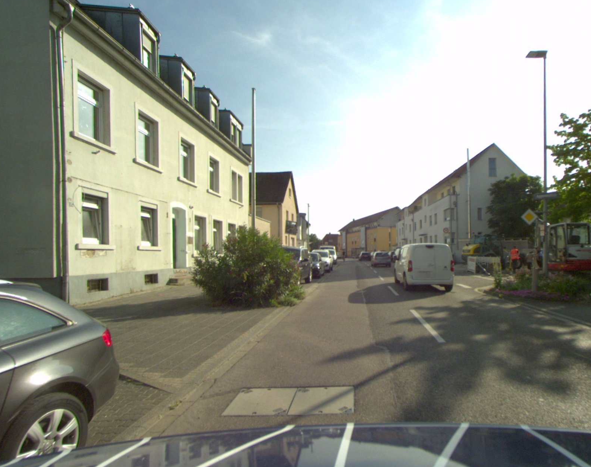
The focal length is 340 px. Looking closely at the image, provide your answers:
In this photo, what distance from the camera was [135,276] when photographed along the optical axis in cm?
1257

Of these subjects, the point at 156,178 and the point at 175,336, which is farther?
the point at 156,178

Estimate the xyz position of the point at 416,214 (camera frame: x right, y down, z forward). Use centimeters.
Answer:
(1963, -297, 5192)

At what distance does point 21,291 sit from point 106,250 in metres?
2.22

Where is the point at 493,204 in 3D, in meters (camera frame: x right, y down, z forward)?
(21.66, -3.25, 34.06)

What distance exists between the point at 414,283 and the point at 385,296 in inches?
66.1

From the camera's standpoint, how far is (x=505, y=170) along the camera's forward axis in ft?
117

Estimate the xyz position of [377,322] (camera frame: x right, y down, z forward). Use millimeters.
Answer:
(2016, 2156, 7859)

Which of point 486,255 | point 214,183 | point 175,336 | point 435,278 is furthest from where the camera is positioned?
point 486,255

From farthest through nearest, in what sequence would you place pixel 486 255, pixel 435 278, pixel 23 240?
pixel 486 255 > pixel 435 278 > pixel 23 240

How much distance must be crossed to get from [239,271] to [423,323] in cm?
513

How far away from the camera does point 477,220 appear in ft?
117

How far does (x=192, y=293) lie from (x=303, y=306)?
4.85 metres

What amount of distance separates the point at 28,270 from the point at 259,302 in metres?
5.63

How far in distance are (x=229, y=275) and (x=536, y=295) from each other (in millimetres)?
8908

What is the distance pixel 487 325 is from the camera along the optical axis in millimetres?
7007

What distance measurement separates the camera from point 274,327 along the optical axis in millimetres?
7789

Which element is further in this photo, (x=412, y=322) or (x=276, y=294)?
(x=276, y=294)

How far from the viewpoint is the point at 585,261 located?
11.4 metres

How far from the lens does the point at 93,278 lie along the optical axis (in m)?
10.8

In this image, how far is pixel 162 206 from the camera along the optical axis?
47.0 ft

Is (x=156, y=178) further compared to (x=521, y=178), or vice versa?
(x=521, y=178)

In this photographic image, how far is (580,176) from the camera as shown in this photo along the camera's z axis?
1757cm
